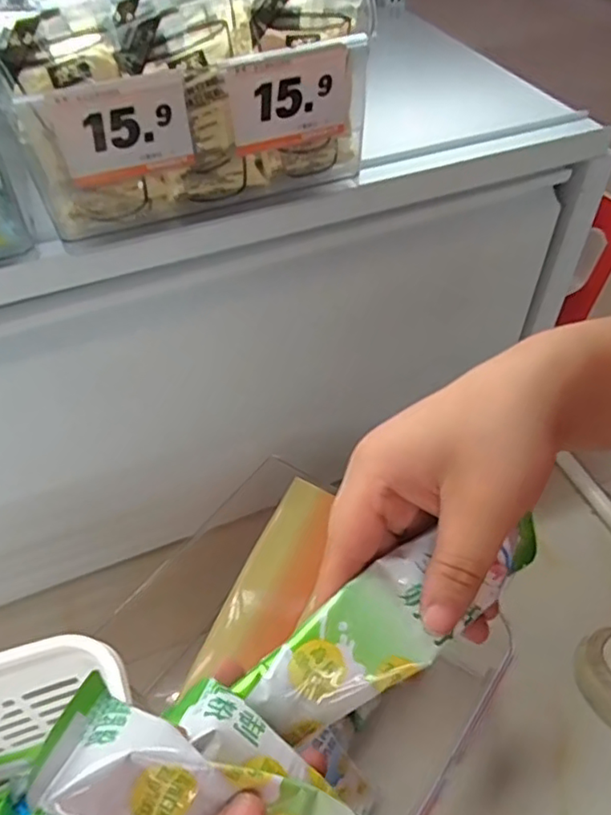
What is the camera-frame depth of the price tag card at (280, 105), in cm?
40.5
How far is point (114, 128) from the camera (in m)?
0.38
